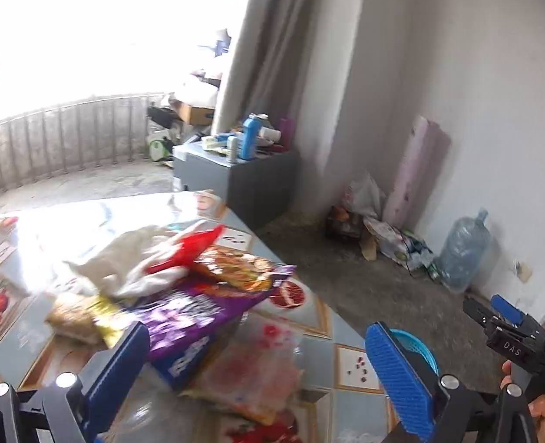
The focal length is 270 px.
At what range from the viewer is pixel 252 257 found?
13.14 inches

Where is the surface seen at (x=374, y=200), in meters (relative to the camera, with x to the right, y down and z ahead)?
(0.626, -0.138, 1.579)

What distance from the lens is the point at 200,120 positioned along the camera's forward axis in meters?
1.50

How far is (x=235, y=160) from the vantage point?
3.389 ft

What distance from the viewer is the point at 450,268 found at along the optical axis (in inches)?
48.98

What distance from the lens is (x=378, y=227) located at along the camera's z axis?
1428mm

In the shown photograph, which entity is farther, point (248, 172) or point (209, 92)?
point (209, 92)

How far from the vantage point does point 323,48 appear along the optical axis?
1209 mm

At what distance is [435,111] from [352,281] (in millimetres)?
1175

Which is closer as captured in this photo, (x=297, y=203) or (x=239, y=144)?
(x=239, y=144)

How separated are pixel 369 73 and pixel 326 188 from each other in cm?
71.4

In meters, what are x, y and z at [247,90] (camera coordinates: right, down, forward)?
(-0.122, -0.714, 1.338)

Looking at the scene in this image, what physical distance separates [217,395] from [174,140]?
1.73 metres

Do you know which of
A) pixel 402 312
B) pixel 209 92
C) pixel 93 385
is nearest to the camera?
pixel 93 385

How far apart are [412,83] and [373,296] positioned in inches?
52.96

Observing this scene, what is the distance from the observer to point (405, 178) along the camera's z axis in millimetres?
1422

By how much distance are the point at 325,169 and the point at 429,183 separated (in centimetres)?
71.5

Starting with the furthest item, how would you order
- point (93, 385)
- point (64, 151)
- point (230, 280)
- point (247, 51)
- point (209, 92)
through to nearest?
1. point (64, 151)
2. point (209, 92)
3. point (247, 51)
4. point (230, 280)
5. point (93, 385)

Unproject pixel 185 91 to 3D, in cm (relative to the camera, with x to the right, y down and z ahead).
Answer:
(-49.0, -77.6, 138.7)

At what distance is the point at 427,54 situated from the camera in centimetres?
124.8

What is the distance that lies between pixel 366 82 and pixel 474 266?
115.2 centimetres

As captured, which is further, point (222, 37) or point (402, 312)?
point (222, 37)

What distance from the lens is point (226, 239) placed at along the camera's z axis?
0.45 meters
